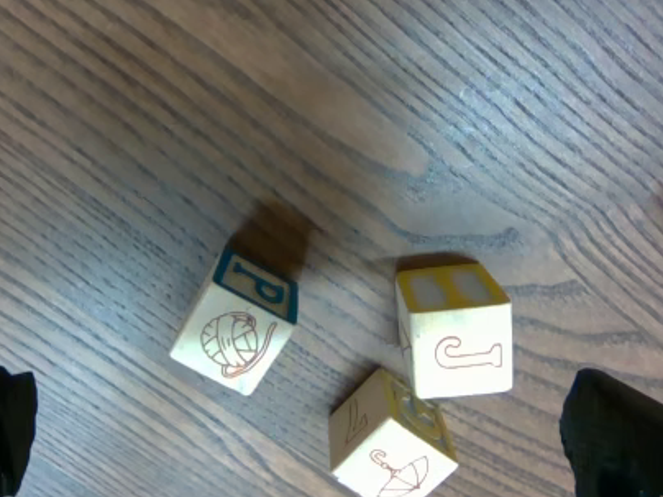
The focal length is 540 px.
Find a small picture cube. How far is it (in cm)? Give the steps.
Location: (452, 300)
Edge pixels: (450, 265), (461, 394)
Apparent span = √((461 − 450)² + (394 − 265)²) = 129 px
True span ≈ 4.1 cm
Distance = focal length × true span / apparent span = 540 × 4.1 / 129 = 17.2 cm
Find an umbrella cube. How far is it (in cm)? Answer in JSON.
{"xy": [394, 463], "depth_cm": 17.4}
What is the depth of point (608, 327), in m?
0.188
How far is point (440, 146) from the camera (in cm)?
17.2
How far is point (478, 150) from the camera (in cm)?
17.2
